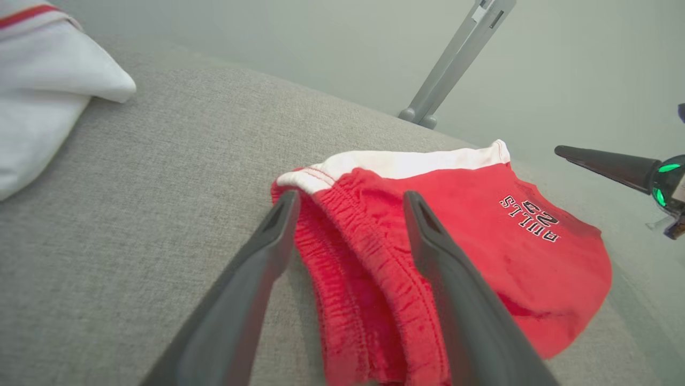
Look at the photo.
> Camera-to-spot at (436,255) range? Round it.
roughly 3 inches
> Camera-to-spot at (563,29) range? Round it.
roughly 21 inches
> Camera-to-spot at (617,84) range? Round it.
roughly 24 inches
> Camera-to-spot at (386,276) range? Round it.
roughly 4 inches
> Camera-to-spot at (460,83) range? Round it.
roughly 25 inches
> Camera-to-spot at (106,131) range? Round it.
roughly 6 inches
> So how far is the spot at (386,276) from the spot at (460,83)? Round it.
roughly 25 inches
